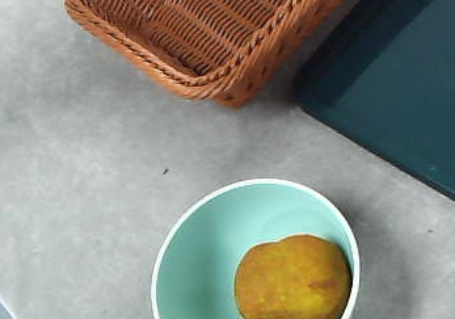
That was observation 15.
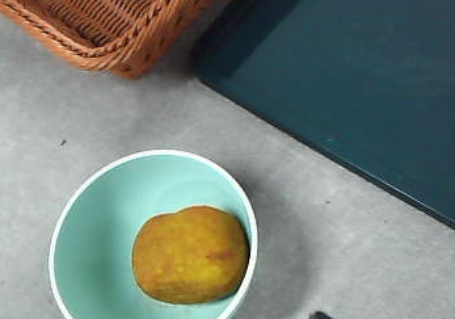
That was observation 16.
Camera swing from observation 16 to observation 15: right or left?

left

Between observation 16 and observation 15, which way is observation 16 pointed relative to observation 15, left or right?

right

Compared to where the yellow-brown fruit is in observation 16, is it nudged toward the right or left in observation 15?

right

